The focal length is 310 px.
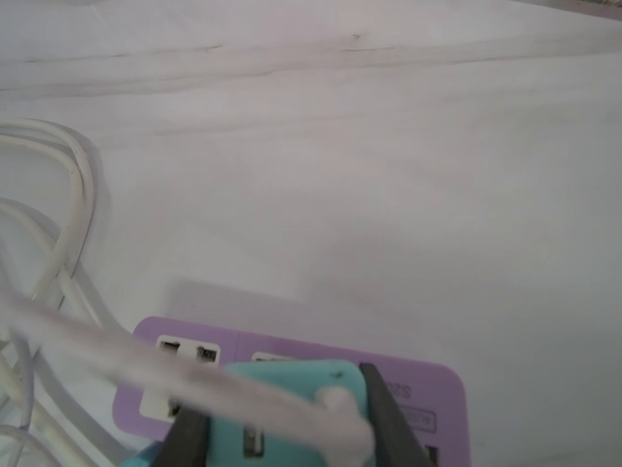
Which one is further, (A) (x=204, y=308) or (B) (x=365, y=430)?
(A) (x=204, y=308)

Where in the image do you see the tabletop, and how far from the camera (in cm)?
(366, 142), 21.8 cm

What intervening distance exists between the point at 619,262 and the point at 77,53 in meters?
0.421

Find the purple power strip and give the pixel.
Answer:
[317, 351]

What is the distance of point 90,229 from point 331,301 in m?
0.165

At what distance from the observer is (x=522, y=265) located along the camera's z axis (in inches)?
7.59

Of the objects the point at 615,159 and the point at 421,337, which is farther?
the point at 615,159

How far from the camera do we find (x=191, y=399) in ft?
0.256

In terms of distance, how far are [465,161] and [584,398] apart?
0.130 metres

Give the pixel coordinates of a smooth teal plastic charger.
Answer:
[295,462]

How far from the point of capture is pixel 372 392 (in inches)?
3.39

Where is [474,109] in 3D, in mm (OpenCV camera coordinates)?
(113, -82, 229)

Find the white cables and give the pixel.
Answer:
(77, 175)

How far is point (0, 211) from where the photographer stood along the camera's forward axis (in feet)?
0.642

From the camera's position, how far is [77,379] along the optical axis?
16.4 centimetres

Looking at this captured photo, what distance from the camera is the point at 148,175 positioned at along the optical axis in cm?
20.7

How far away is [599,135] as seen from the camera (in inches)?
8.75

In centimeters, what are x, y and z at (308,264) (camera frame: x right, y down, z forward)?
(-0.3, 1.7, 18.9)

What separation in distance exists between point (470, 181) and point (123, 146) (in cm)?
24.4

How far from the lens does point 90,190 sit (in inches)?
7.88

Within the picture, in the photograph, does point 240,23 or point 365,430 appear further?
point 240,23
